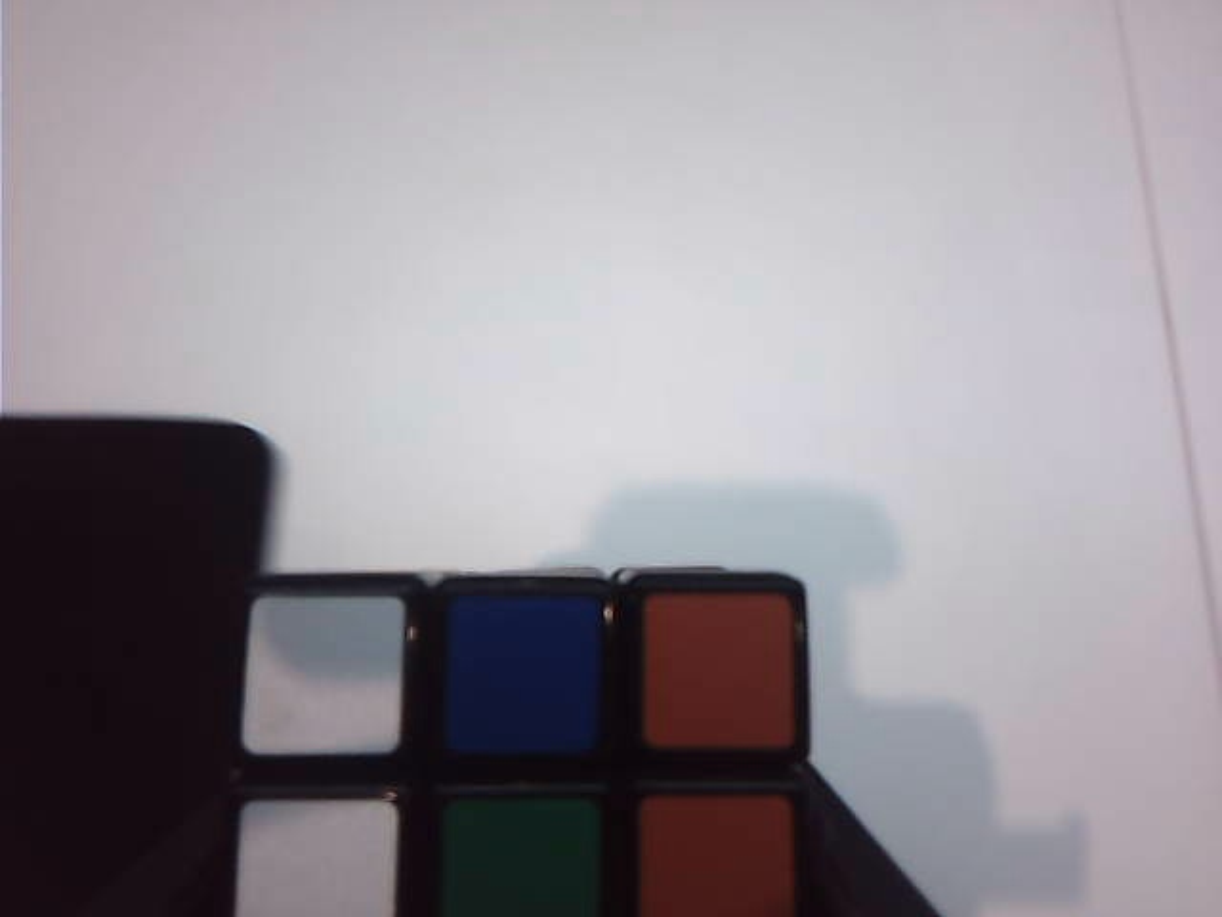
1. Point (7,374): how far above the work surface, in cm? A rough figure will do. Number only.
0
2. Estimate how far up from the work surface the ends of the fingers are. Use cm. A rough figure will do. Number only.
14
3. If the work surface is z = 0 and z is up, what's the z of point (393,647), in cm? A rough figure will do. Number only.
15
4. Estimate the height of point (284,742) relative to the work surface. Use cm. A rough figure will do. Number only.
15
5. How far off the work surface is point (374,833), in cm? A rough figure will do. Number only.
15
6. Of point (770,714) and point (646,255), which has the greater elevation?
point (770,714)
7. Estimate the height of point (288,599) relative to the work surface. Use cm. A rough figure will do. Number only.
15
